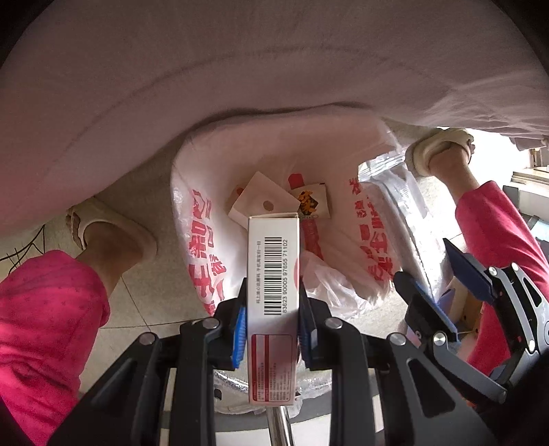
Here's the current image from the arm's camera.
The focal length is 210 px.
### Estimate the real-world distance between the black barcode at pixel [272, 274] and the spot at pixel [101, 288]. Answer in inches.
Approx. 10.6 in

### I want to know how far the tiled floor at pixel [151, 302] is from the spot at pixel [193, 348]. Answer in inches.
Approx. 18.3 in

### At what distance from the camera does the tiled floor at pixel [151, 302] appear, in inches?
Approx. 16.7 in

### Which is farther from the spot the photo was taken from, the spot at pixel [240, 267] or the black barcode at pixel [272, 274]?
The spot at pixel [240, 267]

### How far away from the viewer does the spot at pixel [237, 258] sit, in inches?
Approx. 11.7 in

